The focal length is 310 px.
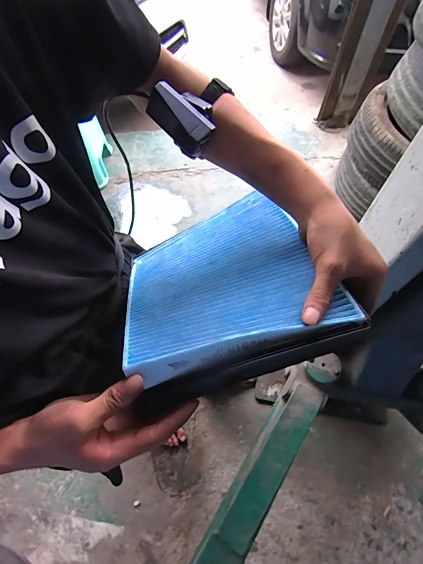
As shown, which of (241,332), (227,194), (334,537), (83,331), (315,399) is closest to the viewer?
(241,332)

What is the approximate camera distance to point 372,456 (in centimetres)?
113.8

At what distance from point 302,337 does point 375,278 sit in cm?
8.7

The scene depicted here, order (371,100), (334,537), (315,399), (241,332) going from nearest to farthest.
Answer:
1. (241,332)
2. (315,399)
3. (334,537)
4. (371,100)

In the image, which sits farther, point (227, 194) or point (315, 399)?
point (227, 194)

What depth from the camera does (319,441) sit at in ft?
3.81

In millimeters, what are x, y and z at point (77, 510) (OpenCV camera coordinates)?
(-466, 796, 1079)

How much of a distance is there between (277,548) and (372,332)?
81.8 cm

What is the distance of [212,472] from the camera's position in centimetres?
113.0

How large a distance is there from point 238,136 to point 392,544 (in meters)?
1.32

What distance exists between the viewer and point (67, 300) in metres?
0.28

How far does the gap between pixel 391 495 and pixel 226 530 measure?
70.7 centimetres

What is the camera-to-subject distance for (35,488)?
110.6cm

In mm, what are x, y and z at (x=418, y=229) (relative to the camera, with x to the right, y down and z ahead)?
(278, -71, 429)

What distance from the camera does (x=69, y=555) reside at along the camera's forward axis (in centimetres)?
102.7

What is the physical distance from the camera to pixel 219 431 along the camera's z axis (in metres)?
1.18

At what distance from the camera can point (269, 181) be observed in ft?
1.07

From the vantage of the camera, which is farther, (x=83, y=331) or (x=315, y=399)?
(x=315, y=399)

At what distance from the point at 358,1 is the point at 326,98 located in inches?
20.40

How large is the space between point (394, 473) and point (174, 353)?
123.0 cm

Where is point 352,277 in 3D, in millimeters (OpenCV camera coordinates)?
(131, -4, 296)

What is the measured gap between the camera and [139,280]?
39.8cm

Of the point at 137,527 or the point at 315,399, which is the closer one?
the point at 315,399
